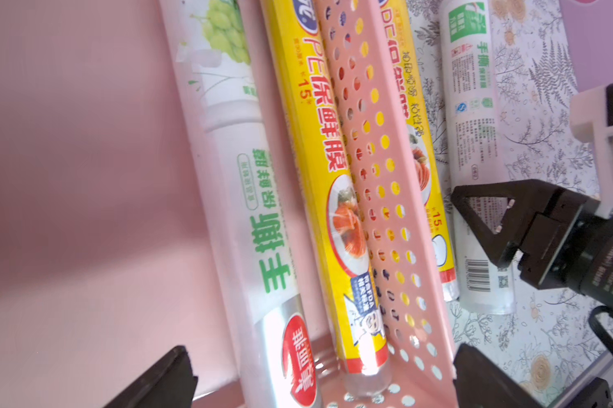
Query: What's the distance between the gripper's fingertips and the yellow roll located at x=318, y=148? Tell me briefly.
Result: The yellow roll located at x=318, y=148 lies roughly 12.9 cm from the fingertips.
